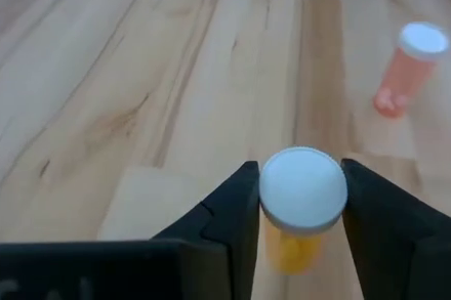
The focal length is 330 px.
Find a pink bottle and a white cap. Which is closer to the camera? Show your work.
Pink bottle: pixel (423, 44), depth ≈ 18.4 cm
White cap: pixel (302, 187), depth ≈ 9.5 cm
Compare the depths: 9.5 < 18.4
Closer: white cap
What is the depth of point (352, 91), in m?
0.24
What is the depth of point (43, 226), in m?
0.17
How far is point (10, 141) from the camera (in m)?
0.20
